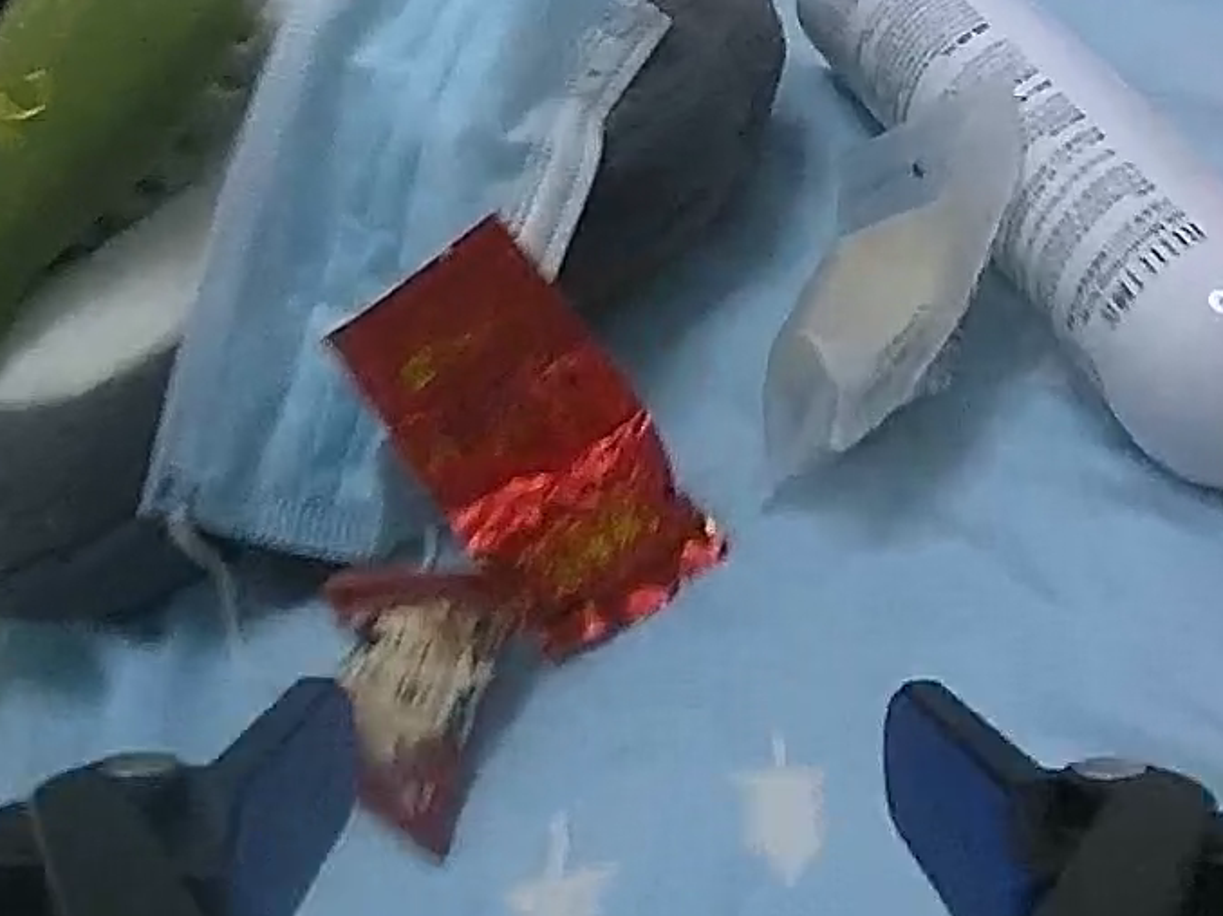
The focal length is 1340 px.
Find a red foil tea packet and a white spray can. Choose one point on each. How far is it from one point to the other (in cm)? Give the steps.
Red foil tea packet: at (519, 423), depth ≈ 32.0 cm
White spray can: at (1211, 335), depth ≈ 26.7 cm
Gap in the image plane ≈ 15.2 cm
Depth gap = 32.0 − 26.7 = 5.3 cm
Distance = √(gap in the image plane² + depth gap²) = √(15.2² + 5.3²) = 16.1 cm
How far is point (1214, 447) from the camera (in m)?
0.272
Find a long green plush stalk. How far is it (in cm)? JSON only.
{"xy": [98, 65], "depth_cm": 32.2}
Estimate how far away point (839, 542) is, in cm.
32.5
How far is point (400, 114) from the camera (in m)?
0.324
